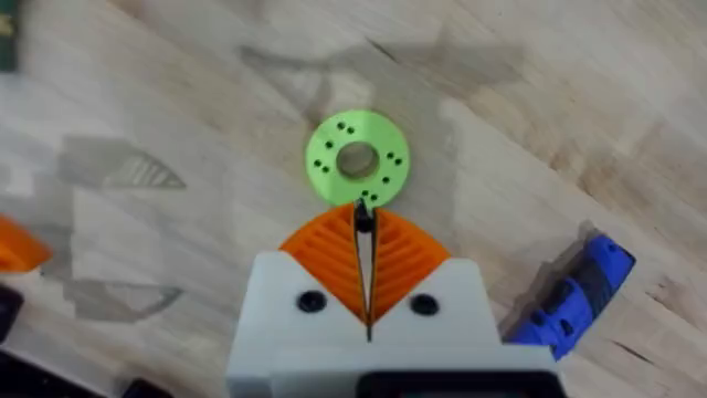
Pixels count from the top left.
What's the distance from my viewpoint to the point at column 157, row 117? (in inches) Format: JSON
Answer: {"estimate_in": 13.6}
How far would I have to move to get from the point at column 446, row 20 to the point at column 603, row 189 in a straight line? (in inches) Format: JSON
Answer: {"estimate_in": 8.4}
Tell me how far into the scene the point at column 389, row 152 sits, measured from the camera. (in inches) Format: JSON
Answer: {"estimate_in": 13.5}
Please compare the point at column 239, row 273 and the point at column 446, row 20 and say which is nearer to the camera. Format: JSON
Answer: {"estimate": "point at column 446, row 20"}
